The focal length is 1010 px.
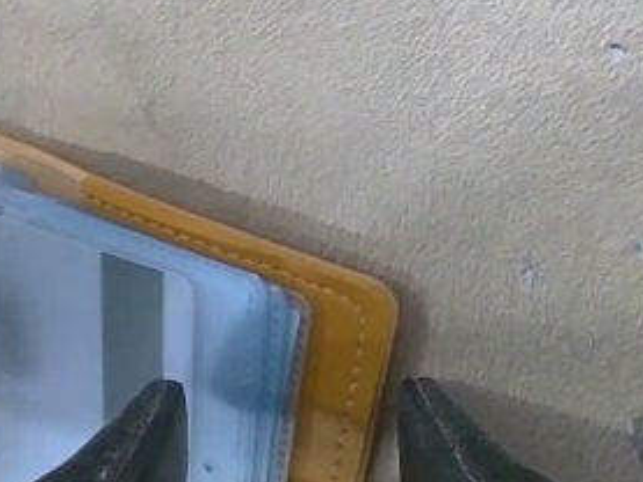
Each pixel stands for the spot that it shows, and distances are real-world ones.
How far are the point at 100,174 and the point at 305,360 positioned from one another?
0.050 meters

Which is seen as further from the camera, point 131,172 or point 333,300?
point 131,172

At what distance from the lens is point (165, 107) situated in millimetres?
161

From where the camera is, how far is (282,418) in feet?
0.503

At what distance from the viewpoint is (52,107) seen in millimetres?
173

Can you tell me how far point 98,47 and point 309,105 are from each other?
0.132ft

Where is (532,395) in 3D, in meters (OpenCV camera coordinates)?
(0.030, 0.022, 0.141)

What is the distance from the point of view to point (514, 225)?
136mm

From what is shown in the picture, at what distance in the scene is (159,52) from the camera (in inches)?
6.24

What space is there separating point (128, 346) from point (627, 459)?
81 millimetres

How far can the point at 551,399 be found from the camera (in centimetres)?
14.0

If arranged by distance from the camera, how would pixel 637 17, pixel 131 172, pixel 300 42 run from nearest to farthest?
pixel 637 17, pixel 300 42, pixel 131 172

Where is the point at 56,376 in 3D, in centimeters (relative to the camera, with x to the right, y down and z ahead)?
(-4.7, 2.4, 17.7)

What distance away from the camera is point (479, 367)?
0.144 m

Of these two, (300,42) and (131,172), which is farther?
(131,172)

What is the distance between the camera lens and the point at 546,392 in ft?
0.460

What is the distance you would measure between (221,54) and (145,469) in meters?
0.071

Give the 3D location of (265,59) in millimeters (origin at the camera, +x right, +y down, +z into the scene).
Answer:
(-8, -26, 149)

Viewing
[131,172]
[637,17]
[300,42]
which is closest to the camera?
[637,17]

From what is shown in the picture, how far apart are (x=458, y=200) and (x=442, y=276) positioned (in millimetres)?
12

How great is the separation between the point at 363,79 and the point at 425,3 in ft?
0.046

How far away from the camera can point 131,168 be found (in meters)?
0.168
